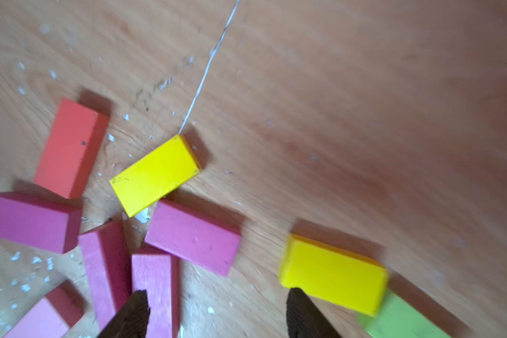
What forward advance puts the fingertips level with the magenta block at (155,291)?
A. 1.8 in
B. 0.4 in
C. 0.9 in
A. 1.8 in
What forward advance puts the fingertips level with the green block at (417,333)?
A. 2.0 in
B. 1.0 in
B. 1.0 in
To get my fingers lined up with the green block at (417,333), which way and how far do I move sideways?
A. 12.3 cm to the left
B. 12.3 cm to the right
B. 12.3 cm to the right
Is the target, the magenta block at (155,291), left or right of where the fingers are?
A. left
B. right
A. left
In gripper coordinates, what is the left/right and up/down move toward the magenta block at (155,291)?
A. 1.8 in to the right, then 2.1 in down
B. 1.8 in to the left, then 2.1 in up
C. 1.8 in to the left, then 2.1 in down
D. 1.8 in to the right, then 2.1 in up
C. 1.8 in to the left, then 2.1 in down
